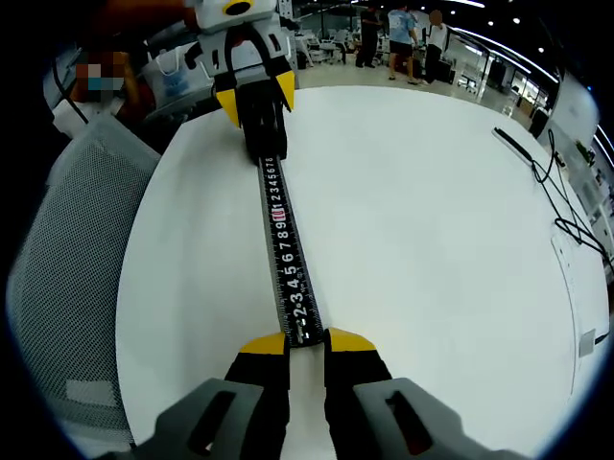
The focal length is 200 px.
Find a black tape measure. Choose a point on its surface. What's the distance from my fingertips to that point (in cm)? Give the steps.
Where the fingertips would meet: at (315, 330), depth ≈ 12.5 cm
Black tape measure: at (297, 307), depth ≈ 12.3 cm
Ahead = object depth - fingertip depth = 12.3 - 12.5 = -0.2 cm
Right of the fingertips ≈ -1.1 cm
Down from the fingertips ≈ -1.8 cm
Total distance = √(ahead² + right² + down²) = √((-0.2)² + (-1.1)² + (-1.8)²) = 2.1 cm
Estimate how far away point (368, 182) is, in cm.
19.4
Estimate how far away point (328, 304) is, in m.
0.14
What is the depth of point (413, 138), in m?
0.24
